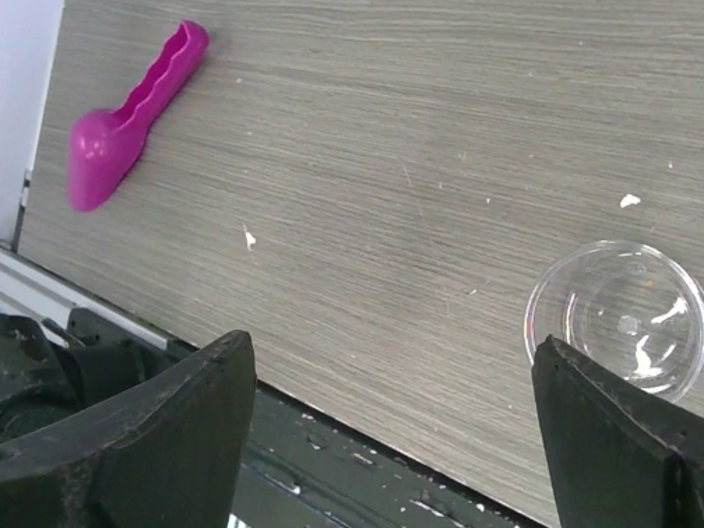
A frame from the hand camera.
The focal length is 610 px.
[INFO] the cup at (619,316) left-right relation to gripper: Right
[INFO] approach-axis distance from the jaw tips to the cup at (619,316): 11 cm
